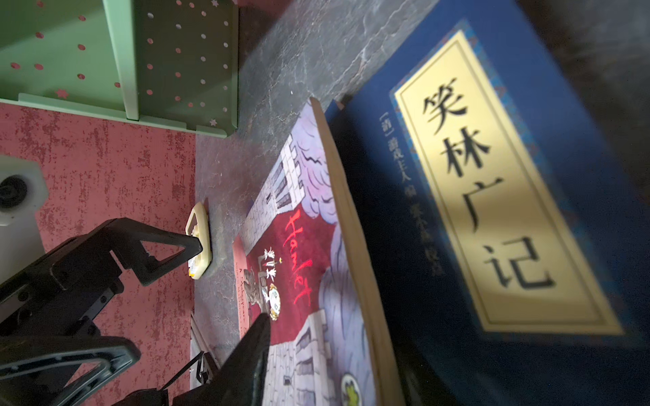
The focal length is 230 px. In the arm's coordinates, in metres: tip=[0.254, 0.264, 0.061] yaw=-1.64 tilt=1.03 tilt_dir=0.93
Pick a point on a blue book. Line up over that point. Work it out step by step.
Blue book: pixel (492, 182)
Where the gripper would land: (322, 328)
Offset right in the image ≈ 0.050 m
Offset up in the image ≈ 0.056 m
Image right, in the arm's axes = (cos(yaw), sin(yaw)) = (cos(-1.64), sin(-1.64)) = (-0.069, -0.998)
Image up, in the arm's axes = (-sin(yaw), cos(yaw)) = (0.998, -0.069)
Move = offset right · image right + offset up · image up = 0.050 · (-0.069, -0.998) + 0.056 · (0.998, -0.069) = (0.052, -0.054) m
Target = tip + move = (0.254, 0.264) + (0.052, -0.054) = (0.306, 0.210) m
Length of the move = √(0.052² + (-0.054)²) = 0.075 m
Lined up to begin with (within 0.02 m)? 0.075 ≥ 0.02, so no
